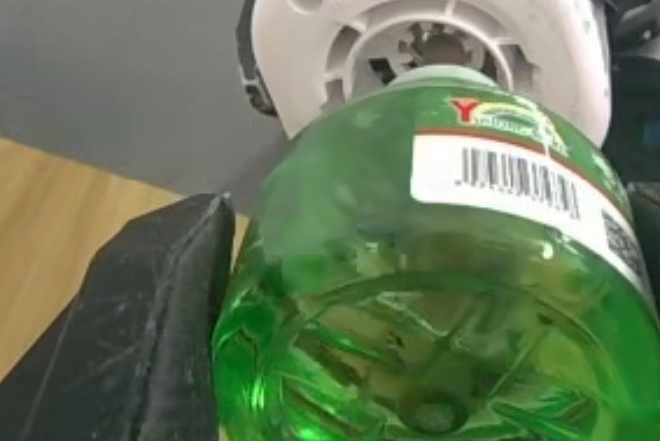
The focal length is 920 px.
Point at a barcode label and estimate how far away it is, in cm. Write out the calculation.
Pixel: (474, 171)
Endpoints: (414, 148), (635, 243)
Span in the image = √((635 − 414)² + (243 − 148)²) = 241 px
True span ≈ 2.3 cm
Distance = focal length × true span ÷ span in the image = 920 × 2.3 ÷ 241 = 8.8 cm
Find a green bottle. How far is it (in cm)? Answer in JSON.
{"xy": [441, 358], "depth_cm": 8.5}
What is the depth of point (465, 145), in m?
0.088
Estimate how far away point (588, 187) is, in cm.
8.8
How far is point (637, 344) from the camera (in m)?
0.082
